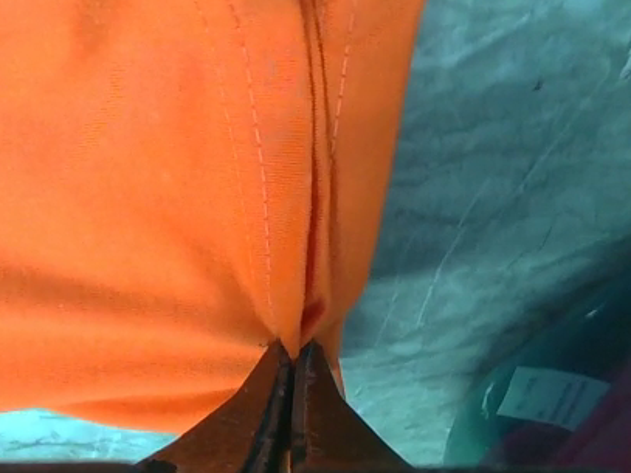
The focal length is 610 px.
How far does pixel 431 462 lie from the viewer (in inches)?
8.67

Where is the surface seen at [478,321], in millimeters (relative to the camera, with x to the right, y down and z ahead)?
(48, 25, 179)

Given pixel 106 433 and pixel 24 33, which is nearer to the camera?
pixel 24 33

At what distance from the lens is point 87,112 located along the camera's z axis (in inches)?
4.97

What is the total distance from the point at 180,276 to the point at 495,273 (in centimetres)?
8.5

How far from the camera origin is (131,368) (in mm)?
160

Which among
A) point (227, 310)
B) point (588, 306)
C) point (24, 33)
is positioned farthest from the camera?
point (588, 306)

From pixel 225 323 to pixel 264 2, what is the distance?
7.7 centimetres

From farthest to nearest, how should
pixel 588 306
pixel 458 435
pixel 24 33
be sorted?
pixel 458 435 → pixel 588 306 → pixel 24 33

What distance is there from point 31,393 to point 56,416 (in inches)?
0.85

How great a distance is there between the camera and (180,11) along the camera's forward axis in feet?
0.387

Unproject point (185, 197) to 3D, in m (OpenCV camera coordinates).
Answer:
(-0.029, -0.009, 0.138)

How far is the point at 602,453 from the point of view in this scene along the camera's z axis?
15.4cm

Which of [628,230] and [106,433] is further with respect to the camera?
[106,433]

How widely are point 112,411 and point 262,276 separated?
6.6 centimetres

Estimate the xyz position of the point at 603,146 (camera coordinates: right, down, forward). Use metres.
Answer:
(0.070, -0.022, 0.149)

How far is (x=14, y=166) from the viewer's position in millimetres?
131

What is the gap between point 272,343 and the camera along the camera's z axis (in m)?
0.143

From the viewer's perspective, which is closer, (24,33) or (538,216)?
(24,33)

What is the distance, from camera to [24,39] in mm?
117

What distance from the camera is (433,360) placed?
18.7cm
